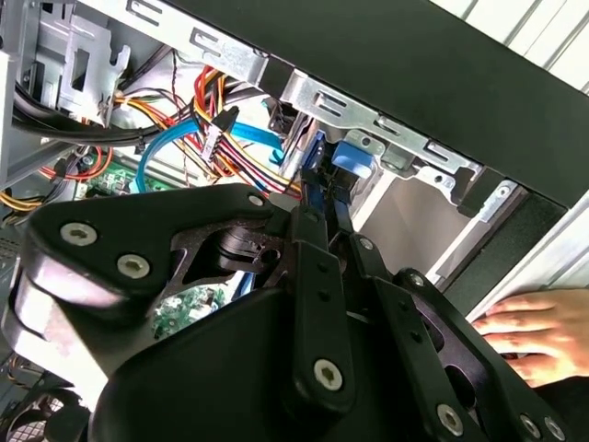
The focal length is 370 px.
Query: How far is pixel (583, 66) from where the picture was taken? Answer in a sentence.
Result: From where the picture was taken, pixel (583, 66) is about 28.8cm away.
Query: Which is closer to the camera if you compare pixel (504, 292) and pixel (270, 351)? Answer in a sentence.
Result: When pixel (504, 292) and pixel (270, 351) are compared by distance to the camera, the closer is pixel (270, 351).
Query: Pick the farther one: pixel (338, 418) or pixel (532, 289). Answer in a sentence.
Result: Checking pixel (338, 418) against pixel (532, 289), the farther from the camera turns out to be pixel (532, 289).
Query: Along the viewing direction, how far away is pixel (27, 409)? Answer in a sentence.
Result: The camera's distance to pixel (27, 409) comes out to 34.5cm.
Query: Say whether pixel (168, 271) is located less than 4cm from the camera that shot this.
Result: No.
Query: What is the true 3D distance from pixel (338, 418) to pixel (168, 271)? Answer in a sentence.
Result: A straight line from pixel (338, 418) to pixel (168, 271) would be 4.2cm long.
Query: need distance pixel (583, 66) to pixel (504, 292)
Answer in a sentence.
Result: From pixel (583, 66) to pixel (504, 292) it is 22.6cm.
